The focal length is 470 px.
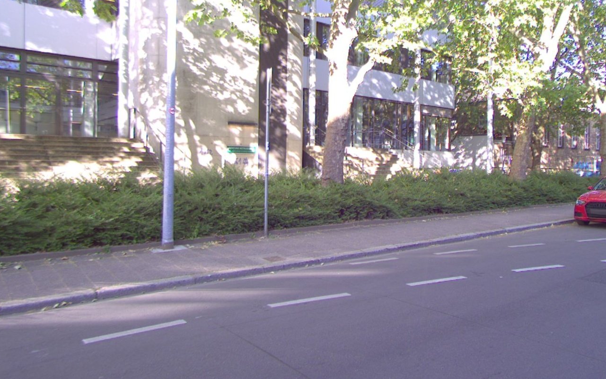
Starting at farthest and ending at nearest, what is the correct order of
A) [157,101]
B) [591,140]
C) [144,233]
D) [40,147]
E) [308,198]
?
1. [591,140]
2. [157,101]
3. [40,147]
4. [308,198]
5. [144,233]

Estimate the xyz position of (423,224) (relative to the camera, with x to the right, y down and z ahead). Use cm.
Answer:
(293, 82, 1127)

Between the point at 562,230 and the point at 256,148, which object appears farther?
the point at 256,148

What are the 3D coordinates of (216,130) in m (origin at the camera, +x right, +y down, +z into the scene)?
(-3.18, -2.10, 17.56)

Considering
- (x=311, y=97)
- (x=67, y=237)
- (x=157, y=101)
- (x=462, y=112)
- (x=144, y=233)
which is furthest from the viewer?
(x=462, y=112)

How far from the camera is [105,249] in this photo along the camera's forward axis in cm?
778

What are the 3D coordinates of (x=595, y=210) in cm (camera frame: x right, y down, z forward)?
(779, 54, 1211)

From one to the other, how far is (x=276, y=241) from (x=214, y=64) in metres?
10.4

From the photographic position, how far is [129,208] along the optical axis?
27.4 ft

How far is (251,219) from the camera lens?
933cm

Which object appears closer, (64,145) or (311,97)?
(64,145)

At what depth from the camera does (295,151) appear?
19821 millimetres

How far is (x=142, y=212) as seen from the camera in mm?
8537

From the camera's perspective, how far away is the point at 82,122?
20.4 m

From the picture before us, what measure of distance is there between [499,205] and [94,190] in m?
11.8

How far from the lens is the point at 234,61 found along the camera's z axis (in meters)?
17.8

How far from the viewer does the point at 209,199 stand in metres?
9.39

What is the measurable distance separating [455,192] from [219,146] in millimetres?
8703

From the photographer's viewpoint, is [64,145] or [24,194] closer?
[24,194]

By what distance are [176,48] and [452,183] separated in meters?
9.82

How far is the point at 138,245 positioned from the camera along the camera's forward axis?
8.09m

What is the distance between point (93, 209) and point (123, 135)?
9.03 metres

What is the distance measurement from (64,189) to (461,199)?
33.9ft
